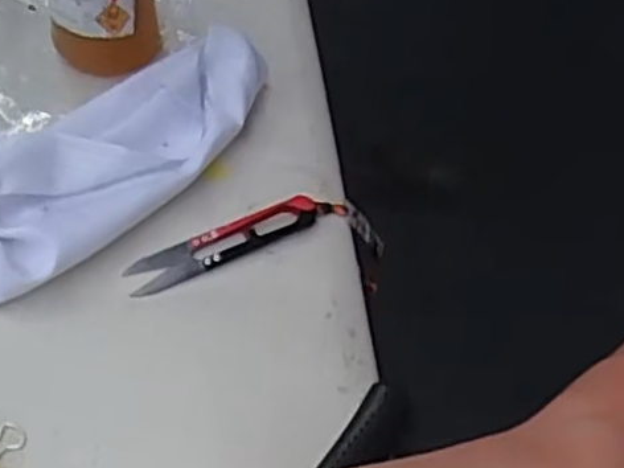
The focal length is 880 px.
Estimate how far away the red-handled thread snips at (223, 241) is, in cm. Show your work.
Opposite edges: (131, 293), (349, 207)
True size ≈ 12.1 cm
Size in the image = sqrt((349 - 131)^2 + (293 - 207)^2) = 234 px
Depth = focal length * true size / size in the image = 880 * 12.1 / 234 = 45.5 cm
